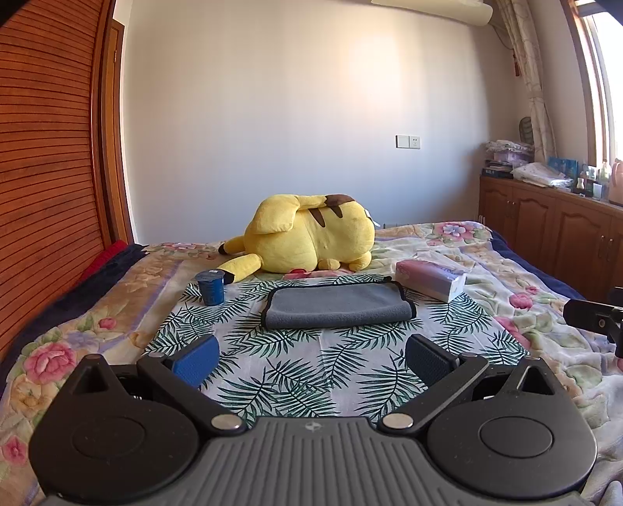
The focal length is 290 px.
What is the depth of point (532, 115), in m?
1.254
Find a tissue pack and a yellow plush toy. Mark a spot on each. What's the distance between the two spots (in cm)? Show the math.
Tissue pack: at (430, 280), depth ≈ 59.4 cm
Yellow plush toy: at (308, 237), depth ≈ 79.5 cm
Gap in the image plane ≈ 29.1 cm
Depth gap = 79.5 - 59.4 = 20.1 cm
Distance = sqrt(gap in the image plane^2 + depth gap^2) = sqrt(29.1^2 + 20.1^2) = 35.4 cm
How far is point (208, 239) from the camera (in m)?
1.814
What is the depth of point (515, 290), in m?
0.641
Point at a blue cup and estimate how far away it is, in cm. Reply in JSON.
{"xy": [210, 287], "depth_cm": 58.4}
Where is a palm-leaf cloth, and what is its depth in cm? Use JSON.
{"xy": [311, 373], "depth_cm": 40.0}
